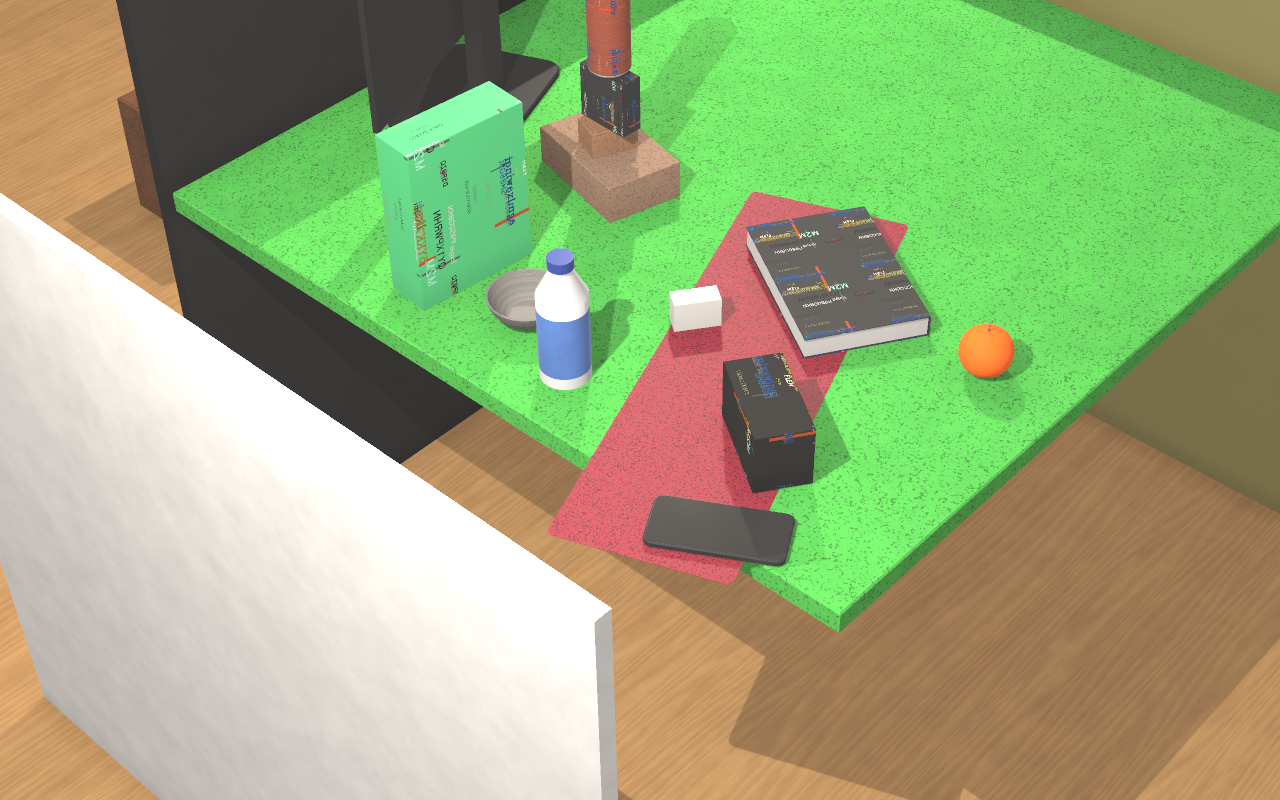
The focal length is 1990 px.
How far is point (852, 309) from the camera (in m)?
2.277
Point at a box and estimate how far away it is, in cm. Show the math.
Pixel: (455, 194)
Edge pixels: (446, 101), (468, 286)
Size in the image = sqrt((468 - 446)**2 + (286 - 101)**2) = 186 px
Physical size ~ 22.6 cm
Depth = focal length * physical size / size in the image = 1990 * 22.6 / 186 = 241.8 cm
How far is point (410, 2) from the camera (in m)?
2.399
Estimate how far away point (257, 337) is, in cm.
275.1
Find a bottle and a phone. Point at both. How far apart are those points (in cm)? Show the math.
Bottle: at (563, 324), depth ~ 215.8 cm
Phone: at (719, 530), depth ~ 204.1 cm
Difference across the image ~ 27.1 cm
Depth difference = 215.8 - 204.1 = 11.7 cm
Straight-line distance = sqrt(difference across the image**2 + depth difference**2) = sqrt(27.1**2 + 11.7**2) = 29.5 cm
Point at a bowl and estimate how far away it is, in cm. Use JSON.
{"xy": [515, 297], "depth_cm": 233.3}
